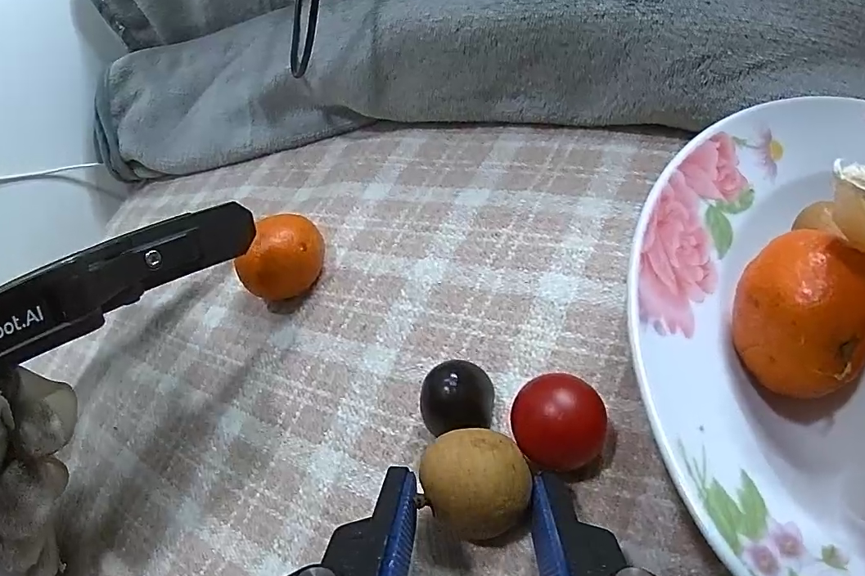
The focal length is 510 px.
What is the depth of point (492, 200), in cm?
18.9
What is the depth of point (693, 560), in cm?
10.8
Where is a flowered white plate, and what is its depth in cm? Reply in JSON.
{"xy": [798, 492], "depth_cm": 9.4}
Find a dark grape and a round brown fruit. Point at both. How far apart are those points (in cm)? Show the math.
Dark grape: at (457, 396), depth ≈ 13.0 cm
Round brown fruit: at (475, 477), depth ≈ 11.1 cm
Difference in the image plane ≈ 1.7 cm
Depth difference = 13.0 − 11.1 = 1.9 cm
Total distance = √(difference in the image plane² + depth difference²) = √(1.7² + 1.9²) = 2.5 cm
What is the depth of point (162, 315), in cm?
22.2
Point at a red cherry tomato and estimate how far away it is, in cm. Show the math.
Location: (556, 414)
Edges: (558, 373), (558, 470)
Apparent span = 470 − 373 = 97 px
Actual span ≈ 2.4 cm
Depth = focal length × actual span ÷ apparent span = 510 × 2.4 ÷ 97 = 12.6 cm
